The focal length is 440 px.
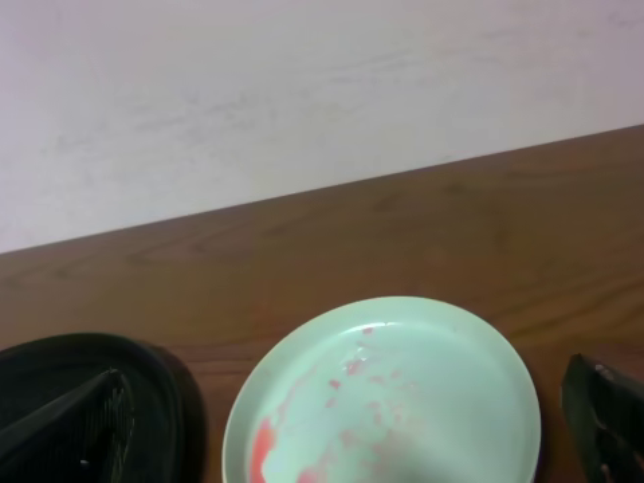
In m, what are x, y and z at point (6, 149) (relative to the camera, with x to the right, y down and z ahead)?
(-0.438, -0.128, 0.611)

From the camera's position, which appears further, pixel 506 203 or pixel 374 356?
pixel 506 203

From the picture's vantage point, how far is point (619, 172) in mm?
474

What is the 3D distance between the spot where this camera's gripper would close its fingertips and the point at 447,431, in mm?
192

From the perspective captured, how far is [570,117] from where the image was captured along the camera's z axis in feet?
1.850

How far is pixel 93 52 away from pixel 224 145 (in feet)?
0.627

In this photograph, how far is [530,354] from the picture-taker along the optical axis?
29.6 cm

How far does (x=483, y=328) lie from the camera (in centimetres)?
28.5

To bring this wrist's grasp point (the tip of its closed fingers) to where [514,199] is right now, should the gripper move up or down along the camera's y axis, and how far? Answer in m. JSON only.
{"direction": "up", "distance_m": 0.082}

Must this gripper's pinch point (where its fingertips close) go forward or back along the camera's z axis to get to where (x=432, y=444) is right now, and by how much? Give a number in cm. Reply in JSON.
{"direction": "forward", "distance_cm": 15.6}

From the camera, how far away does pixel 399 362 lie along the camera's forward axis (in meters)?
0.301

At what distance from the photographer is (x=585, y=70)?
0.535 m

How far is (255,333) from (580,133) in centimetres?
50.3

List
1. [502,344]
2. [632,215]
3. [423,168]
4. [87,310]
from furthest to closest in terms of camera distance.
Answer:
[423,168]
[87,310]
[632,215]
[502,344]

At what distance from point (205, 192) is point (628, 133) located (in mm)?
577

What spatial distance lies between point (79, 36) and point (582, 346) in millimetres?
624

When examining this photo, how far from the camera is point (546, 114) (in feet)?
1.850

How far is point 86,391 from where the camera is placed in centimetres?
8.3

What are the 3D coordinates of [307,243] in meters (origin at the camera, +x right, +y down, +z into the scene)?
(-0.016, 0.002, 0.501)

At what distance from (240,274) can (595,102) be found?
501mm

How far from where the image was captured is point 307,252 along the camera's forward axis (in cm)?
48.4

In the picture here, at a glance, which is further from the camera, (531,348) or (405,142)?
(405,142)

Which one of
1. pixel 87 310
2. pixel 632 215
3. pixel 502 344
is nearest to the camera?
pixel 502 344

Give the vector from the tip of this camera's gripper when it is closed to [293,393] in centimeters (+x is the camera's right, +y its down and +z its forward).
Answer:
(-2.3, 7.2, 21.2)

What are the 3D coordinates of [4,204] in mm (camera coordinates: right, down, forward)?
(-472, -55, 656)

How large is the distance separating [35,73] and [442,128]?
529 mm

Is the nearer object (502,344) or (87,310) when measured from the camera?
(502,344)
